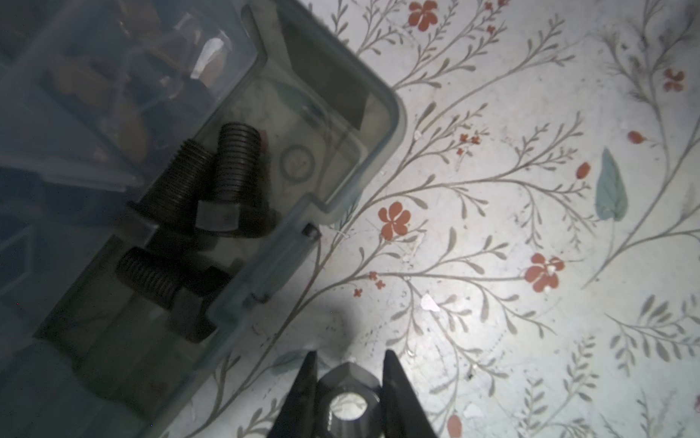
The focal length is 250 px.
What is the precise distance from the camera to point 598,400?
122 mm

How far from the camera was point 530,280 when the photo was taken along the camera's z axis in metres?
0.12

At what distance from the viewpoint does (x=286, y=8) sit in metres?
0.07

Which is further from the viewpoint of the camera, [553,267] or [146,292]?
[553,267]

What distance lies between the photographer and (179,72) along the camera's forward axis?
8.0 centimetres

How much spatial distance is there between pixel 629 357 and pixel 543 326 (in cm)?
4.7

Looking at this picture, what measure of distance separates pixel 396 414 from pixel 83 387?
0.13m

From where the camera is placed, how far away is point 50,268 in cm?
8.8

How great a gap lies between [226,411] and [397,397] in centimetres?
8.7

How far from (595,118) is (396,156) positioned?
9.9 centimetres

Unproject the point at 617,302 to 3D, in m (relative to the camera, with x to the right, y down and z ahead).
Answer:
(0.130, 0.038, 0.123)

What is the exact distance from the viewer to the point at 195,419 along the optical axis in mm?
112

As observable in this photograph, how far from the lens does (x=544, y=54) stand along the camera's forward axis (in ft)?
0.40

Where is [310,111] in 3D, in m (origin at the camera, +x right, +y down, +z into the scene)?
(-0.018, -0.045, 0.114)

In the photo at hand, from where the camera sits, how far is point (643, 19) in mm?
125

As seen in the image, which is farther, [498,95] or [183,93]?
[498,95]

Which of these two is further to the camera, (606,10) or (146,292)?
(606,10)
